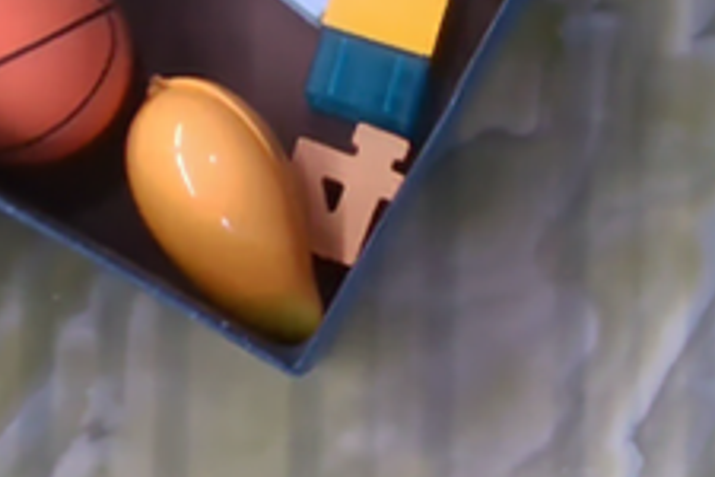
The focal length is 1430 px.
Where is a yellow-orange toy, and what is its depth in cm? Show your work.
Location: (208, 163)
Opposite edges: (162, 250), (293, 172)
Span in pixels = √((293 − 162)² + (250 − 172)²) = 152 px
Actual span ≈ 4.3 cm
Distance = focal length × actual span ÷ span in pixels = 1430 × 4.3 ÷ 152 = 40.5 cm
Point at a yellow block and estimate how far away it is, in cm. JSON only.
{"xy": [382, 7], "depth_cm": 40.1}
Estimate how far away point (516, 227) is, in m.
0.433
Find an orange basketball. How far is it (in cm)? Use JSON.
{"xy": [17, 23], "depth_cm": 37.0}
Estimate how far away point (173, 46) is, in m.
0.428
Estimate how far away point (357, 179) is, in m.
0.416
